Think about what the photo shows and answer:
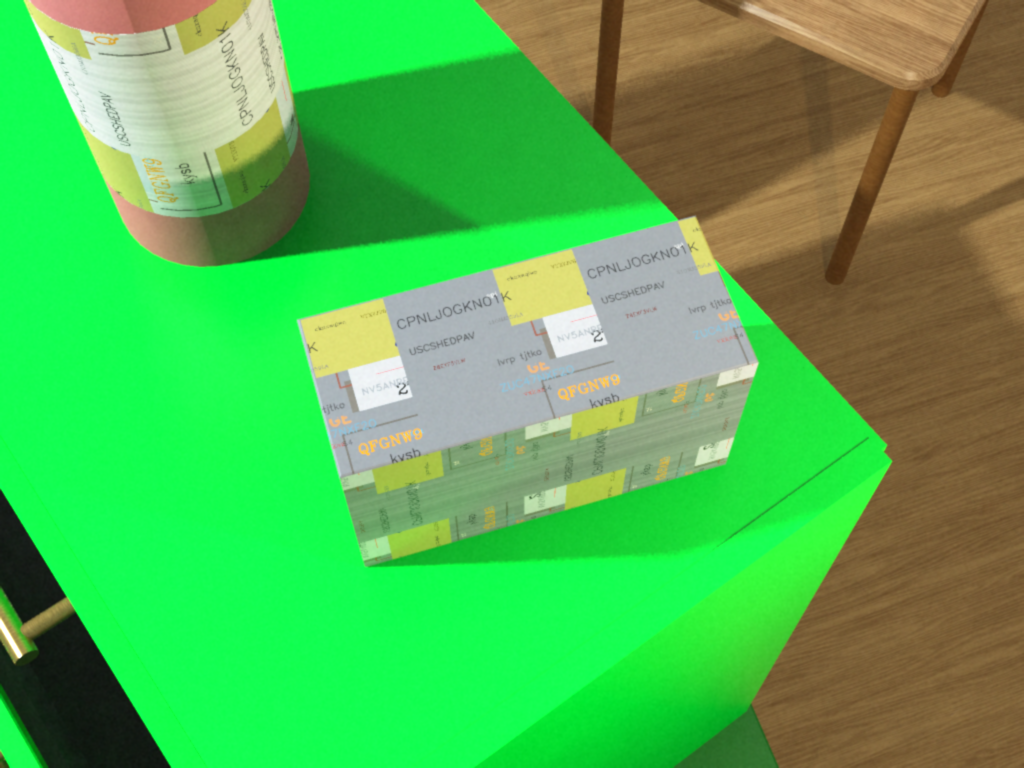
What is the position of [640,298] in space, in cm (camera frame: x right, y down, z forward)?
(4.7, -3.1, 52.2)

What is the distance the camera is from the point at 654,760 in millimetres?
863

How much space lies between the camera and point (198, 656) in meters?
0.557

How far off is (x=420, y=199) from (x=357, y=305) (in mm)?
144

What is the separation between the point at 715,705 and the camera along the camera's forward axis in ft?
2.770

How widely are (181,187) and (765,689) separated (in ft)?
4.376

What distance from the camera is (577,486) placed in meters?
0.564

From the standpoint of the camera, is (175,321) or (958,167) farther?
(958,167)

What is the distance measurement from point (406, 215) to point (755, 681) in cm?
39.7

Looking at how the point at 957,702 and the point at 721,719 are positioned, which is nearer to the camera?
the point at 721,719

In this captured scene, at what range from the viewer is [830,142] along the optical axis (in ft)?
6.963

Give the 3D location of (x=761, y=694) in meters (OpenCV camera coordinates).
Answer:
(0.305, 0.380, 1.751)

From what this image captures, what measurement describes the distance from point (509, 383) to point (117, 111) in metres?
0.183

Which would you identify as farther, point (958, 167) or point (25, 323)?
point (958, 167)

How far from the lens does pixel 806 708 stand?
5.720ft

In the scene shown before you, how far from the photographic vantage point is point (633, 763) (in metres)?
0.814

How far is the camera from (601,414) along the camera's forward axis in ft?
1.673
